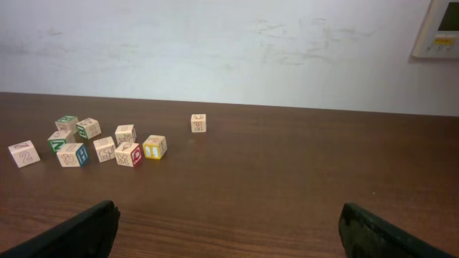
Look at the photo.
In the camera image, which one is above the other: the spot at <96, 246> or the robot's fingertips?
The robot's fingertips.

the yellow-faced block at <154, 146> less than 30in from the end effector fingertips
Yes.

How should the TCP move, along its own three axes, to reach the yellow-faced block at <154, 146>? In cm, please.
Left by 12.8cm; down by 12.5cm; forward by 28.0cm.

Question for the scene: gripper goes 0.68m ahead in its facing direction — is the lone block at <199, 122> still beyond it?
No.

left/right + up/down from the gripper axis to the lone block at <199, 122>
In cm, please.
Left by 6.2cm; down by 11.9cm.

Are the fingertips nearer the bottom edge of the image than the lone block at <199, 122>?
Yes.

